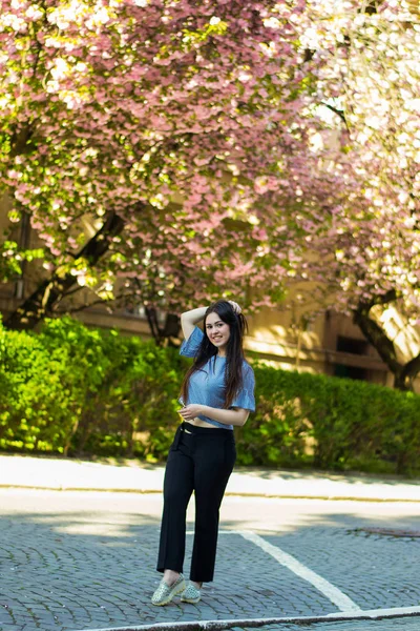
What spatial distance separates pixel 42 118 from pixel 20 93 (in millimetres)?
1063

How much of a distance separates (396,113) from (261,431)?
6.55 meters

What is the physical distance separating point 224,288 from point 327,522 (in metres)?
8.80

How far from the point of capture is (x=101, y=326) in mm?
24672

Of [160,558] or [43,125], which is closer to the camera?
[160,558]

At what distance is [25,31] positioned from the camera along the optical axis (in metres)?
13.6

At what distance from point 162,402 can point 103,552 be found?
9.54 meters

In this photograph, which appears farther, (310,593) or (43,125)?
(43,125)

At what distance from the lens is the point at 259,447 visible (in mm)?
19516

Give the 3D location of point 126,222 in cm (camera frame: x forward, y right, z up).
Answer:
(1853, -146, 162)

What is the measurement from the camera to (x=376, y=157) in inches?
628

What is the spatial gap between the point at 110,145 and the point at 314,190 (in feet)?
16.3

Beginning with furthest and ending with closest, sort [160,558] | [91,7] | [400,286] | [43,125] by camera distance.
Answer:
1. [400,286]
2. [43,125]
3. [91,7]
4. [160,558]

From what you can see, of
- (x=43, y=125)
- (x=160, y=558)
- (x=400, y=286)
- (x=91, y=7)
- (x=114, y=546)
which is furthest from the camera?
(x=400, y=286)

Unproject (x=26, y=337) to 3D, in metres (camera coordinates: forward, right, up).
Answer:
(16.16, -2.79, -0.33)

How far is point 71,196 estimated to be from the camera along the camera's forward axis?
16.5 m

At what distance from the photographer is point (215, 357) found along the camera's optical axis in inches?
258

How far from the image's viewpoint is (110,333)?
1725 cm

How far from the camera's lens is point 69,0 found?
13008 mm

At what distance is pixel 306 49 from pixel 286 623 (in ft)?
41.0

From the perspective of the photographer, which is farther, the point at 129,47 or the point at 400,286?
the point at 400,286

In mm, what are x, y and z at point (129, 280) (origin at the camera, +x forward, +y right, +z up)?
(22094, -1673, 733)

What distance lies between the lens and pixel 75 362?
16.5 metres
